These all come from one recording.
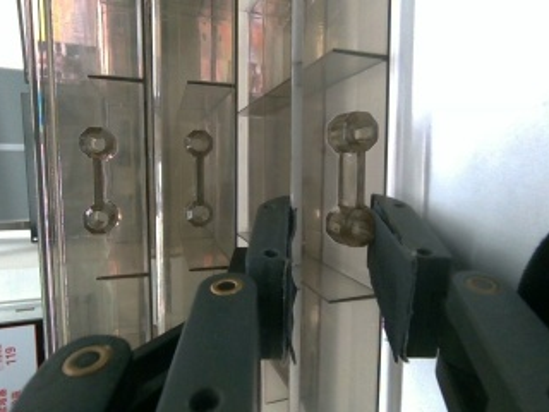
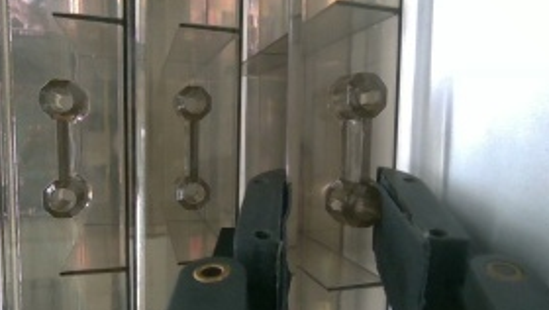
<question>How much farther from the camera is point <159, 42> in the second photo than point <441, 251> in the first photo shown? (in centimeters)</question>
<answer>5.7 centimeters</answer>
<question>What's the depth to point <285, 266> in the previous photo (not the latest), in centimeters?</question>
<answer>7.1 centimeters</answer>
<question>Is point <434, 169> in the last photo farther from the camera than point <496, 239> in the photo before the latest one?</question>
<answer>yes</answer>
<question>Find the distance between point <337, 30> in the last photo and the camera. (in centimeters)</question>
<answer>10.0 centimeters</answer>
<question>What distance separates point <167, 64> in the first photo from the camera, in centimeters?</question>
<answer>13.5 centimeters</answer>
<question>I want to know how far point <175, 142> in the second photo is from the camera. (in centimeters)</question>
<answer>12.7 centimeters</answer>
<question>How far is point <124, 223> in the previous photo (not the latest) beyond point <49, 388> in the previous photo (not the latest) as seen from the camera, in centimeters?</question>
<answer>8.7 centimeters</answer>
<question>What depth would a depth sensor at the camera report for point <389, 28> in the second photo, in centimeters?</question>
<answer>10.3 centimeters</answer>
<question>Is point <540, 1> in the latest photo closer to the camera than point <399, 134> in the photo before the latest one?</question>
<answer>yes</answer>
